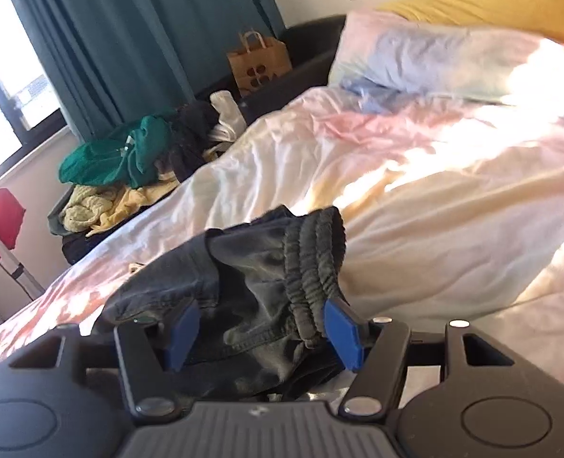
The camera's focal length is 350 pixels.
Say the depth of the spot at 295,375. 28.8 centimeters
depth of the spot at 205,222 62.5 centimeters
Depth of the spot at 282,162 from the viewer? 67.6 centimeters
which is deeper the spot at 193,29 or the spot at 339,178 the spot at 193,29
